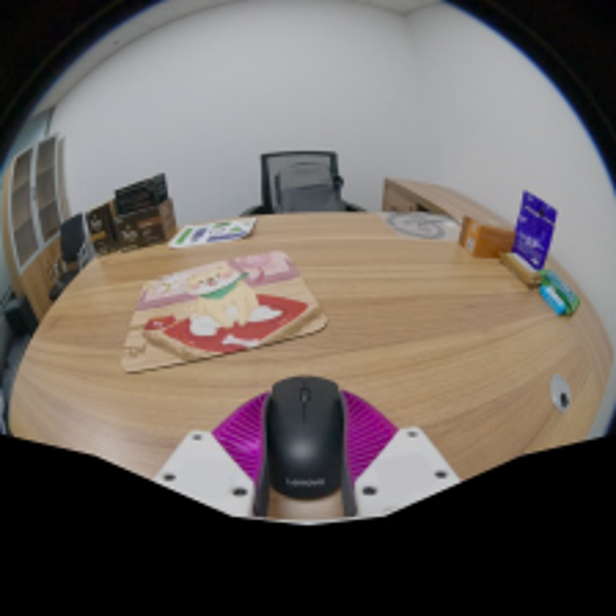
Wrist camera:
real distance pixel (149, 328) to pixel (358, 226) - 467 mm
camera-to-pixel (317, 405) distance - 132 mm
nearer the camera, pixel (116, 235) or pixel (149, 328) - pixel (149, 328)
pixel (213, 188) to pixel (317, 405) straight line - 1788 mm
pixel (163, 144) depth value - 1201 mm
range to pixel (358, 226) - 525 mm
